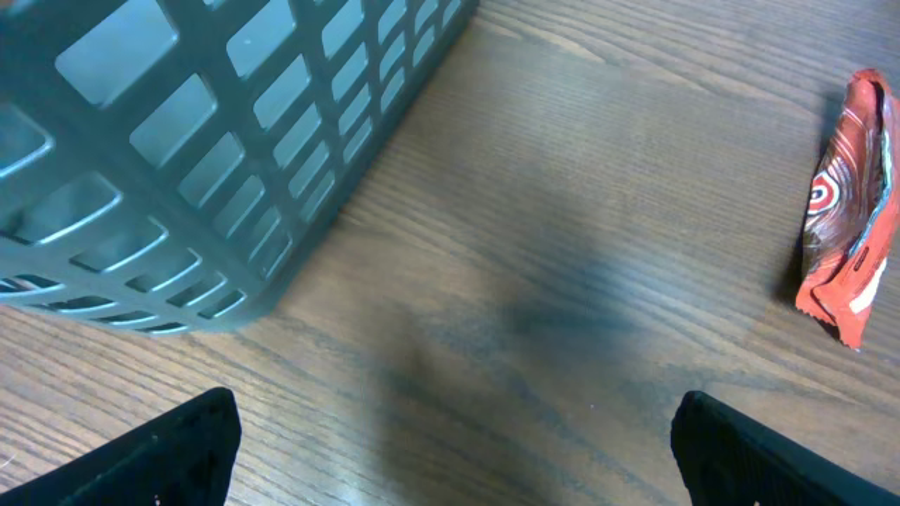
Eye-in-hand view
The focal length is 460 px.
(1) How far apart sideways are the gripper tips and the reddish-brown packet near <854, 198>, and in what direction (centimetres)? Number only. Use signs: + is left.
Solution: -21.7
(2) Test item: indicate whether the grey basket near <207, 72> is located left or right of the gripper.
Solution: left
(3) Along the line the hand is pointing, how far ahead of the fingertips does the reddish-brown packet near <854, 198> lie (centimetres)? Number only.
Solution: 16.2
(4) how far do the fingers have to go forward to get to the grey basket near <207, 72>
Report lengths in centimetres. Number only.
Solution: 5.1
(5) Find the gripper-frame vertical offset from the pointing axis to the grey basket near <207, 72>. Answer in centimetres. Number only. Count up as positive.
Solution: 6.3
